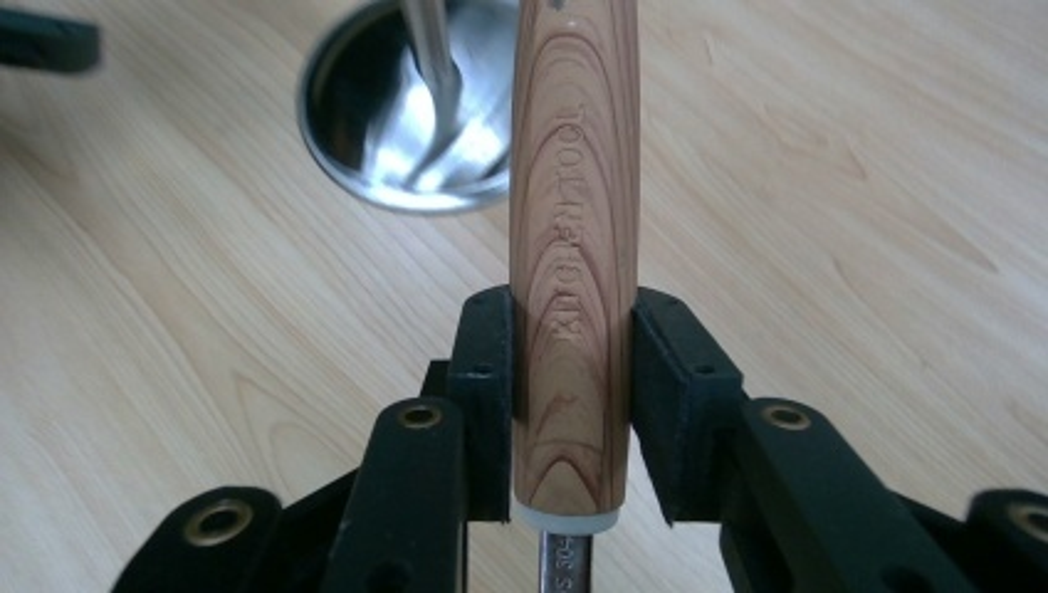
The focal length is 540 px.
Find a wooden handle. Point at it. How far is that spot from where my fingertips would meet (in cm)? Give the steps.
Where the fingertips would meet: at (565, 337), depth: about 11.2 cm
Wooden handle: at (577, 90), depth: about 9.3 cm
Ahead = object depth - fingertip depth = 9.3 - 11.2 = -1.9 cm
Right of the fingertips: about 0.1 cm
Down from the fingertips: about -4.4 cm
Total distance = sqrt(ahead^2 + right^2 + down^2) = sqrt((-1.9)^2 + 0.1^2 + (-4.4)^2) = 4.8 cm
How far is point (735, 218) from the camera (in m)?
0.259
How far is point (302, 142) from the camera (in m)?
0.277
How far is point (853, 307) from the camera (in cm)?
24.3
